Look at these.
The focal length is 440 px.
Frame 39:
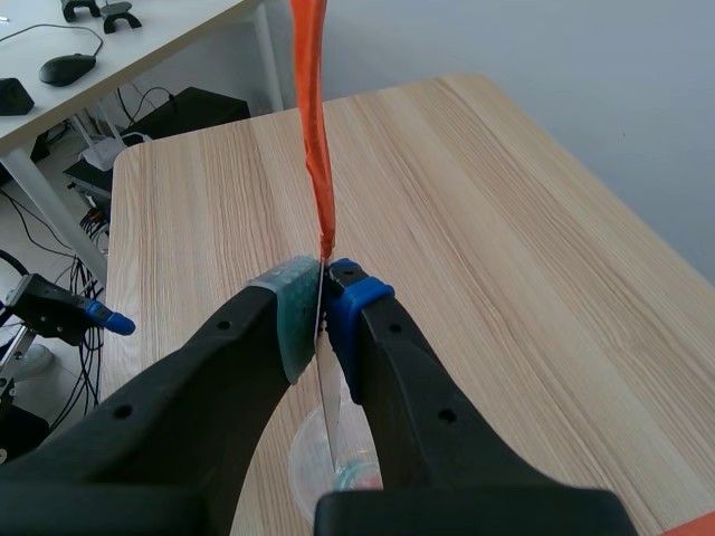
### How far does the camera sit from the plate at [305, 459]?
Around 0.280 m

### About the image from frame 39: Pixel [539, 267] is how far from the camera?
Around 0.467 m

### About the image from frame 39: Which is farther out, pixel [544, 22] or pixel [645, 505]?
Pixel [544, 22]

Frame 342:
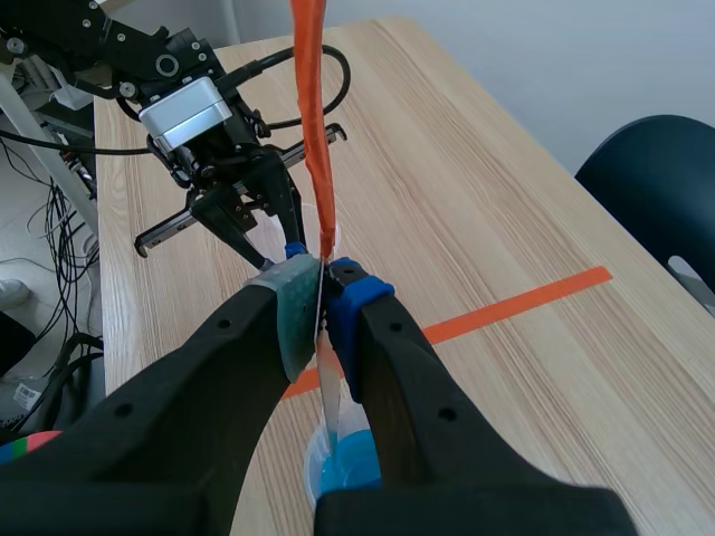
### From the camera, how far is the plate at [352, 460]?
Around 0.342 m

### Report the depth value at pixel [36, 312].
Around 1.276 m

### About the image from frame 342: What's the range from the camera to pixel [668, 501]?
Around 0.355 m

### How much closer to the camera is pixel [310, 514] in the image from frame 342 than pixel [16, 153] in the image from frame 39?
0.349 m

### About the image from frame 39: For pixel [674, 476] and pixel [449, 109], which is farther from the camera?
Pixel [449, 109]

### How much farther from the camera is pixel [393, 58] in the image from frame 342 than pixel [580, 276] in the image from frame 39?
0.311 m

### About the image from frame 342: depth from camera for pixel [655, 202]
Around 0.552 m

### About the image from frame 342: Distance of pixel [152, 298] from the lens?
Around 0.476 m

